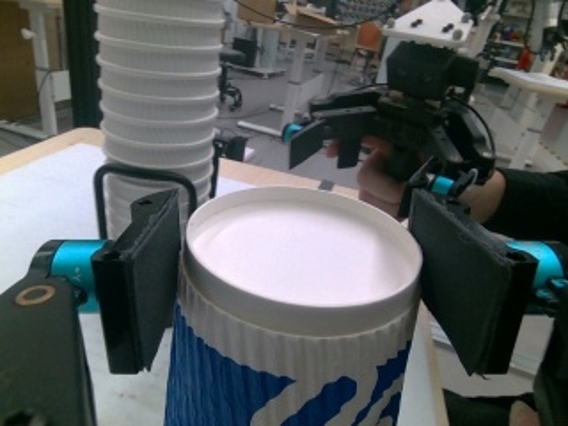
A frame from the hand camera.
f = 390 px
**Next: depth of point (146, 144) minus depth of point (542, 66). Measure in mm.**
Roughly -2608 millimeters

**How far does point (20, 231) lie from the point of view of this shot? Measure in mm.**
Roughly 365 millimeters

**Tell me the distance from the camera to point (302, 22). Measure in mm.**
Roughly 2374 millimeters

